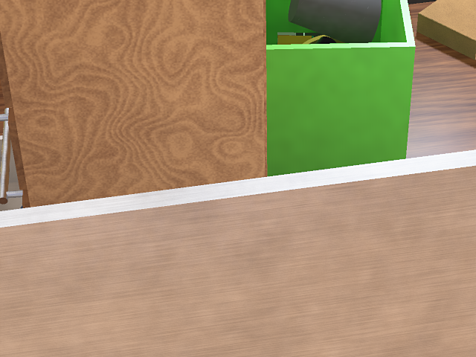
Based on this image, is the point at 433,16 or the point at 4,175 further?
the point at 433,16

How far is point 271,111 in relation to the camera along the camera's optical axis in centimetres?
175.5

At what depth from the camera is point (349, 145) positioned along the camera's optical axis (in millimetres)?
1796

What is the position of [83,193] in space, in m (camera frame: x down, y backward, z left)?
(0.016, -1.438, 0.167)

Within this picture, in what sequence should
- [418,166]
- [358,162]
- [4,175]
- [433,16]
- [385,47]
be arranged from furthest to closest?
[433,16] → [358,162] → [385,47] → [4,175] → [418,166]

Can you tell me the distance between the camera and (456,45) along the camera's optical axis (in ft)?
6.685

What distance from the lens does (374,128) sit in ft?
5.826

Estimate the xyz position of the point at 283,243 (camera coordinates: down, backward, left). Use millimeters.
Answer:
(58, -1173, -40)

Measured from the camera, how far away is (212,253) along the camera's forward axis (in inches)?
45.94

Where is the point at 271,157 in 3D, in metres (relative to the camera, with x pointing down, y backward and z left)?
(-0.029, -1.809, -0.045)

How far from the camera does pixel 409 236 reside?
119.4cm

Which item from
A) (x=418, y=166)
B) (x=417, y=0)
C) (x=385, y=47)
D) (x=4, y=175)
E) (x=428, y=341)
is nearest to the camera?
(x=418, y=166)

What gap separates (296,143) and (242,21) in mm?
505

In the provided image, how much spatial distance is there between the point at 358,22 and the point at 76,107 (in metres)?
0.546

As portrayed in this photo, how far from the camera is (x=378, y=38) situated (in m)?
2.034

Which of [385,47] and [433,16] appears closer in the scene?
[385,47]

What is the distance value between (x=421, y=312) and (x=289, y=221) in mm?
192

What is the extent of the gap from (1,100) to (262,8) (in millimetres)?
778

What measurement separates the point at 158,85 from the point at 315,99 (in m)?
0.434

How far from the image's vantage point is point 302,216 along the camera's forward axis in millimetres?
1155

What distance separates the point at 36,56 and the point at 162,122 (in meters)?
0.153

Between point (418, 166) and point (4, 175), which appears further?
point (4, 175)

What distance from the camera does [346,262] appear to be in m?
1.203
